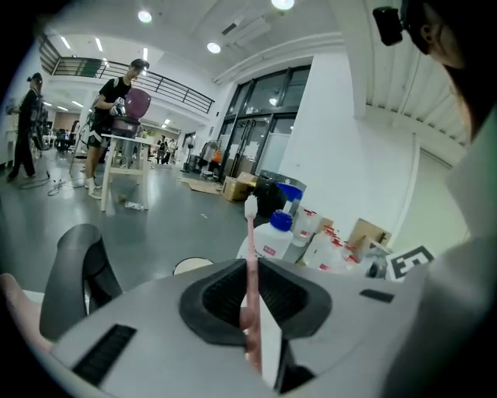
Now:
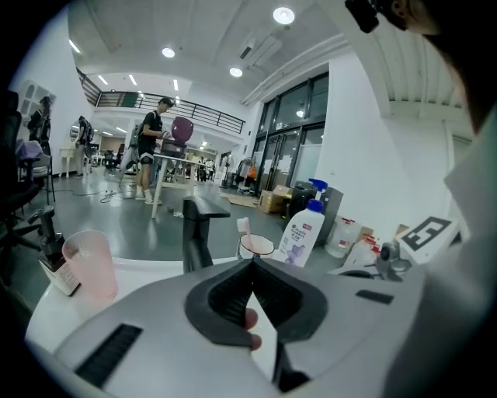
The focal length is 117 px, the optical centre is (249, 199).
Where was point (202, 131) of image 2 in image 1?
[166, 108]
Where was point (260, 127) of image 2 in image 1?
[230, 108]
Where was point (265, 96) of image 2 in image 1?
[240, 78]
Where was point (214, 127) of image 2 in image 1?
[180, 104]
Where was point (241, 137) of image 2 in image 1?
[208, 117]
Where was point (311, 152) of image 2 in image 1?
[278, 141]
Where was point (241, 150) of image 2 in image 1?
[207, 131]
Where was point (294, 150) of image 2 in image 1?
[262, 137]
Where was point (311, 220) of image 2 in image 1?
[277, 243]
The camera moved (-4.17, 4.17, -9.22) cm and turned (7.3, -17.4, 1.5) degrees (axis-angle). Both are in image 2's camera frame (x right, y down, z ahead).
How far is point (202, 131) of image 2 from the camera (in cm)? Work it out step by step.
Match in image 1: (166, 108)
Lens distortion: too large to triangulate
Estimated depth: about 470.4 cm
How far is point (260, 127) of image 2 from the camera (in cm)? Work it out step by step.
Match in image 1: (230, 108)
Lens distortion: too large to triangulate
Estimated depth: about 485.6 cm
